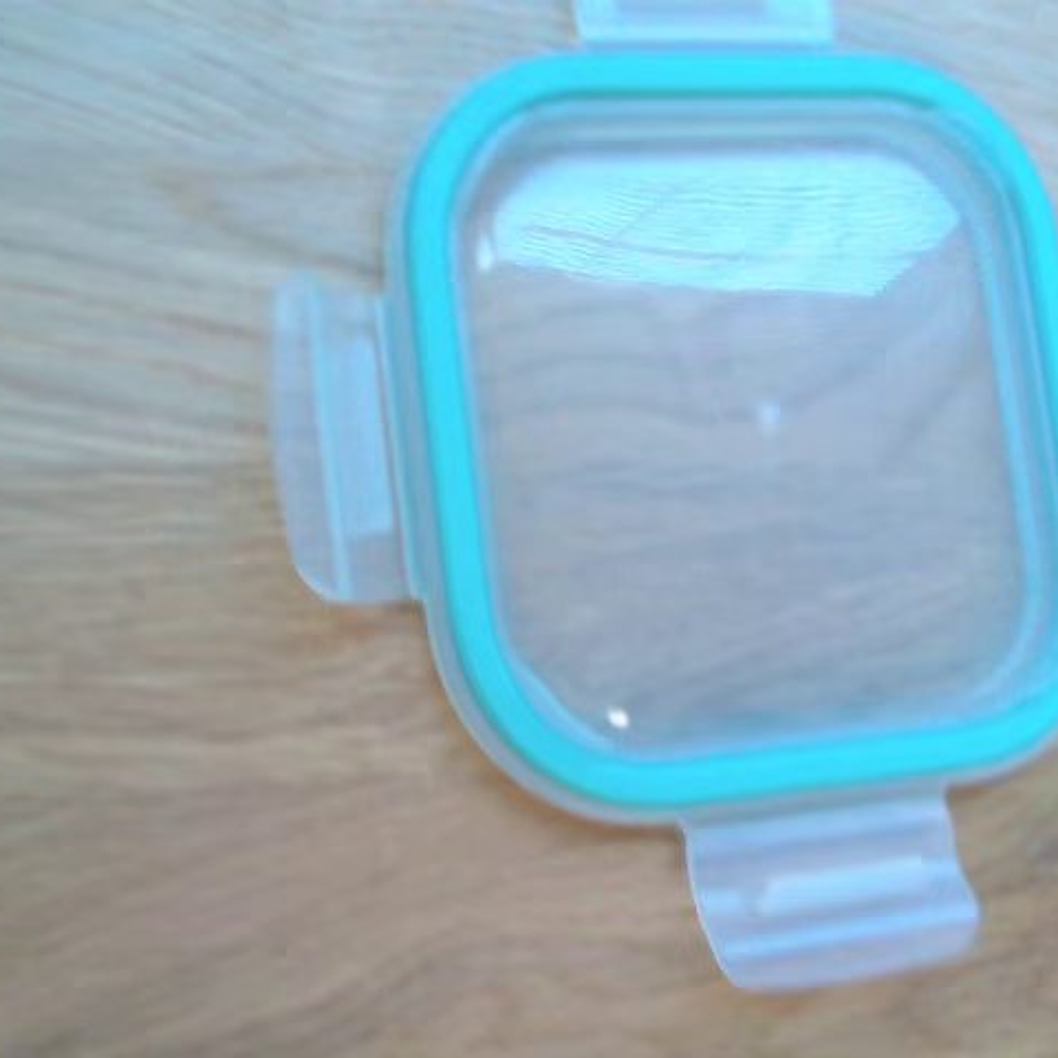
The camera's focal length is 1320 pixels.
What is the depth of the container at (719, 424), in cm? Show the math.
Physical span ≈ 15.6 cm
Edge pixels: (428, 141), (1057, 730)
Span in the image = √((1057 - 428)² + (730 - 141)²) = 862 px
Depth = focal length · physical span / span in the image = 1320 · 15.6 / 862 = 23.9 cm
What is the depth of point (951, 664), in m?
0.245
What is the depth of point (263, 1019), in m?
0.209
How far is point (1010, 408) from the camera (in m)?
0.254
